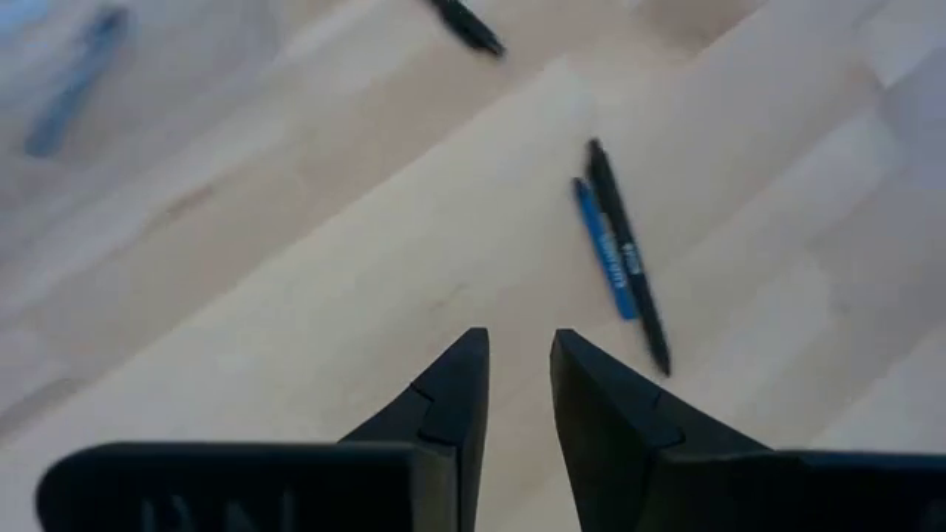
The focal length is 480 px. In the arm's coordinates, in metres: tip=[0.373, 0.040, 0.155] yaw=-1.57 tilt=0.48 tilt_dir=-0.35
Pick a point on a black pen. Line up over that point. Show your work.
Black pen: pixel (599, 167)
Spot straight below the gripper: (446, 334)
Error right in the image ≈ 0.087 m
Error up in the image ≈ 0.096 m
Image right, in the arm's axes = (cos(yaw), sin(yaw)) = (cos(-1.57), sin(-1.57)) = (0.001, -1.000)
Image up, in the arm's axes = (-sin(yaw), cos(yaw)) = (1.000, 0.001)
Move = error right × image right + error up × image up = 0.087 × (0.001, -1.000) + 0.096 × (1.000, 0.001) = (0.096, -0.087) m
Target = tip + move = (0.373, 0.040) + (0.096, -0.087) = (0.469, -0.047) m
Distance to move = √(0.096² + (-0.087)²) = 0.130 m
Lined up already (within 0.02 m)? 0.130 ≥ 0.02, so no
